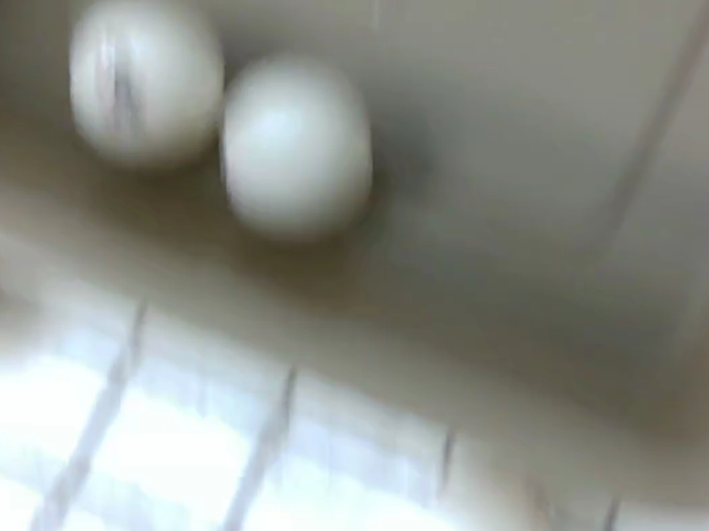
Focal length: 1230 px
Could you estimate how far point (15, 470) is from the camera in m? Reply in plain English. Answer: About 0.347 metres.
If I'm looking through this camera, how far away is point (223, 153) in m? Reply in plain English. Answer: Somewhere near 0.323 metres.
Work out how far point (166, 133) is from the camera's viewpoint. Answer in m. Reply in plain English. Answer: Approximately 0.327 metres.
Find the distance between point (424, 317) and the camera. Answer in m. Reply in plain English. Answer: It's about 0.330 metres away.
